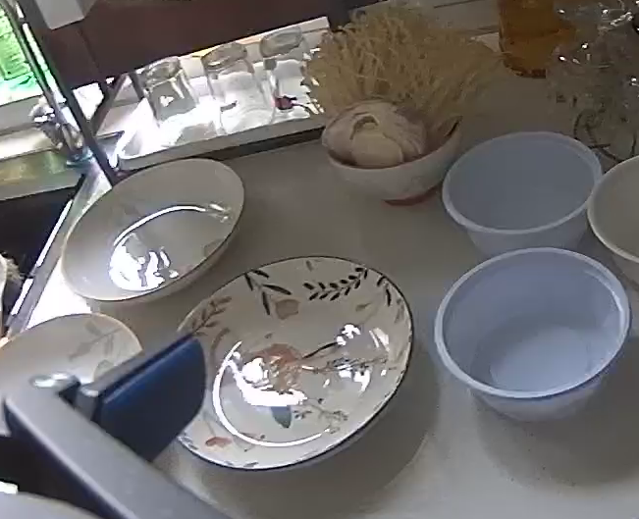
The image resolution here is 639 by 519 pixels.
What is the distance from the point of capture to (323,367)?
1.643 feet

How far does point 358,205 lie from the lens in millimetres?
627

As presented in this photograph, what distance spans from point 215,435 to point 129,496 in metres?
0.428

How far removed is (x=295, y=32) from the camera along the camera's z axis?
0.711 metres

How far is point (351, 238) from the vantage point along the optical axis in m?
0.602

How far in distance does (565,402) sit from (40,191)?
662 millimetres

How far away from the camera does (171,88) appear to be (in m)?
0.776

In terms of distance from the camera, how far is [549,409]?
15.90 inches

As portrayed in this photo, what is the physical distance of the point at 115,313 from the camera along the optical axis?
62.1 centimetres

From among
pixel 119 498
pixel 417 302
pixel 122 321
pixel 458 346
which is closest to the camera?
pixel 119 498

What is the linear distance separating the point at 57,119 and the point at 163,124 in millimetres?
140

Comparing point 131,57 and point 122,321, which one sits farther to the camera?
point 131,57

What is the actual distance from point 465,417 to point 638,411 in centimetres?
10.8

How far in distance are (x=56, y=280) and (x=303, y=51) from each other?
336 mm

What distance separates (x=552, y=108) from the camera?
645mm

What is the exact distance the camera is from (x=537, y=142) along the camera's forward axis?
548 millimetres

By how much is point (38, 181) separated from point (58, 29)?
0.204 meters

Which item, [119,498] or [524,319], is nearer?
[119,498]

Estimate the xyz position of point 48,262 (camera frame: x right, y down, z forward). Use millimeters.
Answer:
(-279, 9, 712)

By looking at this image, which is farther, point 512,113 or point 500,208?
point 512,113

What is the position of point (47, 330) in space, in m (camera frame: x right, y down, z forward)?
(-0.228, 0.063, 0.578)

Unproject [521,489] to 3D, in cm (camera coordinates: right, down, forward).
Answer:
(11.3, 13.7, 39.8)

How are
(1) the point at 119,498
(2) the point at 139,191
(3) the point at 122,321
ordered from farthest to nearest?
(2) the point at 139,191
(3) the point at 122,321
(1) the point at 119,498
